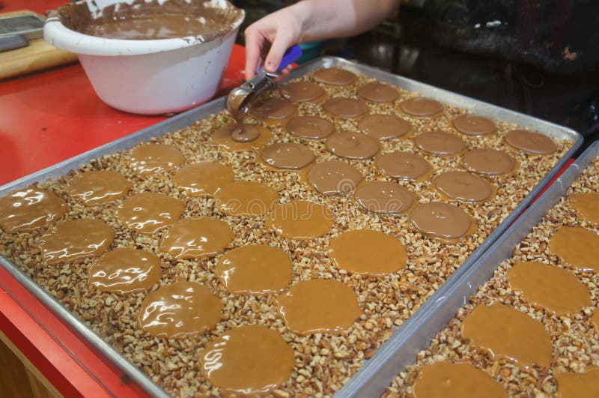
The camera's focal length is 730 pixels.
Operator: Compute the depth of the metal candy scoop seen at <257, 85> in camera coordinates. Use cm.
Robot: About 86.4cm
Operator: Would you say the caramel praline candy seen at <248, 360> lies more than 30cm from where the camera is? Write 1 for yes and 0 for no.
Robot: 1
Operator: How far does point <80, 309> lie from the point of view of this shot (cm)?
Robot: About 65.3cm
